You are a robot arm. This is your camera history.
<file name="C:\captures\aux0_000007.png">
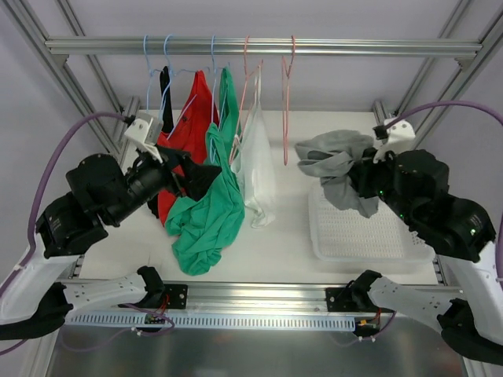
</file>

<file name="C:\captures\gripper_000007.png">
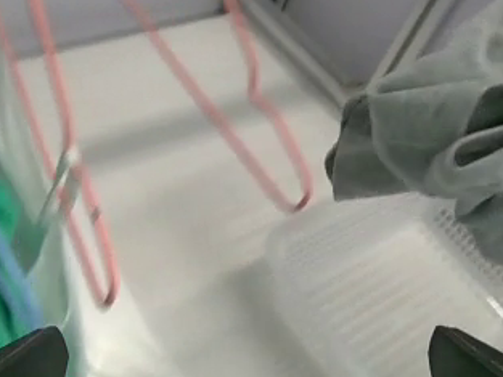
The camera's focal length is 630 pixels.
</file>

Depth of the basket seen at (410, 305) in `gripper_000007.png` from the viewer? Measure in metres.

The basket seen at (410, 305) in `gripper_000007.png` sits 0.752m from the camera.

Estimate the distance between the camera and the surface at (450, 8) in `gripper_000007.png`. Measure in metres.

The surface at (450, 8) in `gripper_000007.png` lies at roughly 0.768m from the camera.

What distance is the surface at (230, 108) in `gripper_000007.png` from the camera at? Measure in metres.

The surface at (230, 108) in `gripper_000007.png` sits 0.887m from the camera.

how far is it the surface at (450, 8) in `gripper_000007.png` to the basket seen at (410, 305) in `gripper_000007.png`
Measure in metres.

The 3D distance between the surface at (450, 8) in `gripper_000007.png` and the basket seen at (410, 305) in `gripper_000007.png` comes to 0.354m.

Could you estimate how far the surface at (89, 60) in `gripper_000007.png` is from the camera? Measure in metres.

In camera coordinates, the surface at (89, 60) in `gripper_000007.png` has a depth of 0.862m.

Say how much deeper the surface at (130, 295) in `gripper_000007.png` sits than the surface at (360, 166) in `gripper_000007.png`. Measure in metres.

The surface at (130, 295) in `gripper_000007.png` is more remote from the camera than the surface at (360, 166) in `gripper_000007.png` by 0.289m.

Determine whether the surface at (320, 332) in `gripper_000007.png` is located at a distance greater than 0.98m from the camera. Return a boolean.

false

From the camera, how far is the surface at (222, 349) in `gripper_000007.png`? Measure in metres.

Measured from the camera, the surface at (222, 349) in `gripper_000007.png` is 0.641m away.

